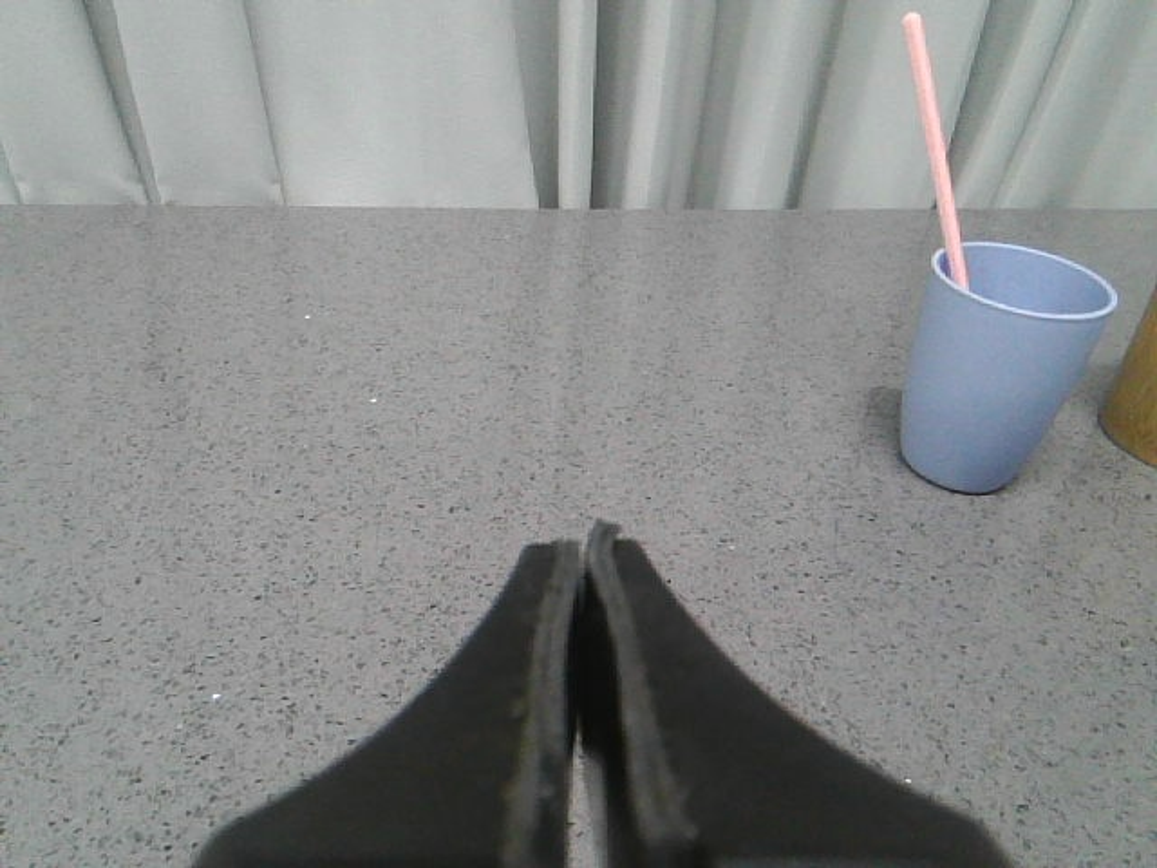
What's the distance from my viewpoint to the cup at (1002, 344), in millimeters?

380 mm

What is the length of the cup at (1002, 344) at its widest or tallest, whichever is longer, in millimeters?

119 mm

